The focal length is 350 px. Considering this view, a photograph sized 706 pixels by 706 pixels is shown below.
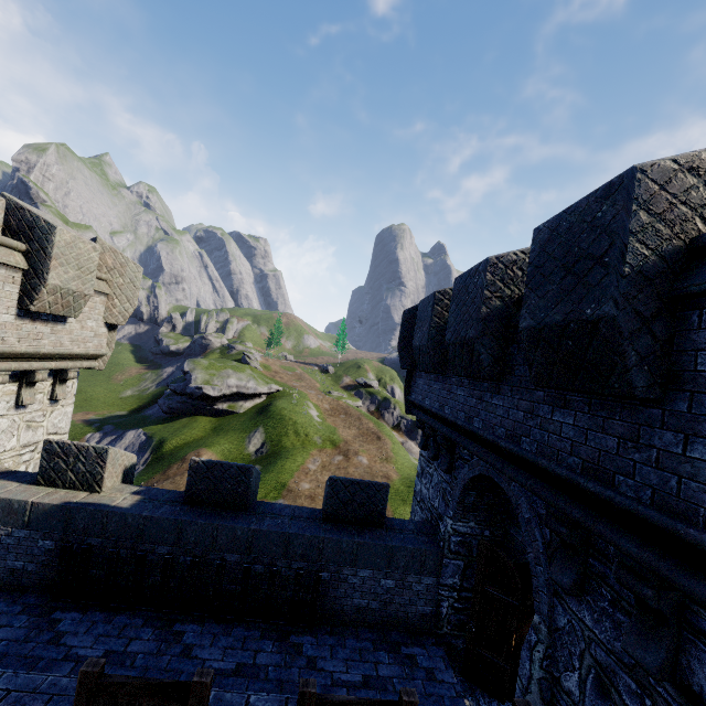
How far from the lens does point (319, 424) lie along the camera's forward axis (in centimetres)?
4506

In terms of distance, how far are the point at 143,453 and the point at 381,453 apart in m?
27.5

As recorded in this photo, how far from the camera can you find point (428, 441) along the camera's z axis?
9.73 m

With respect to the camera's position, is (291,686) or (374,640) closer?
(291,686)

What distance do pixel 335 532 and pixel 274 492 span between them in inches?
1051

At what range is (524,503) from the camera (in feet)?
16.0

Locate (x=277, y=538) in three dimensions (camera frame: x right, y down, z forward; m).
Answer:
(-1.50, 3.68, 6.99)

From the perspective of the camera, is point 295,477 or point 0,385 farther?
point 295,477

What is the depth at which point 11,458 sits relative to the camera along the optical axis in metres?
8.12

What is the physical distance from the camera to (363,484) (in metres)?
7.75

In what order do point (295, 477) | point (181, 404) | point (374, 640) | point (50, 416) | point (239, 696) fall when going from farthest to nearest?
point (181, 404) > point (295, 477) > point (50, 416) > point (374, 640) > point (239, 696)

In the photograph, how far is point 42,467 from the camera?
288 inches

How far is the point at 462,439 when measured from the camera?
6.52 m

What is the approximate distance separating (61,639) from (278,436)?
36049mm

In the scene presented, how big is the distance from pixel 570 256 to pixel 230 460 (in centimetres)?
4061

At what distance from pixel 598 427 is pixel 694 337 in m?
1.11

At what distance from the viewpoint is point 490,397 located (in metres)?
5.51

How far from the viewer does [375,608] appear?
7.10 meters

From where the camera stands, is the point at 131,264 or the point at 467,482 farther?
the point at 131,264

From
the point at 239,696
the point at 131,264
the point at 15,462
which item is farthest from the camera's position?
the point at 131,264

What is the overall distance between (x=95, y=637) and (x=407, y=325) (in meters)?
9.51

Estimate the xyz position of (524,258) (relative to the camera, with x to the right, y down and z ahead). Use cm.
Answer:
(255, -140, 524)

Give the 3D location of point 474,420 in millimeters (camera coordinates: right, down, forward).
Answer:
(2049, 1140, 5934)
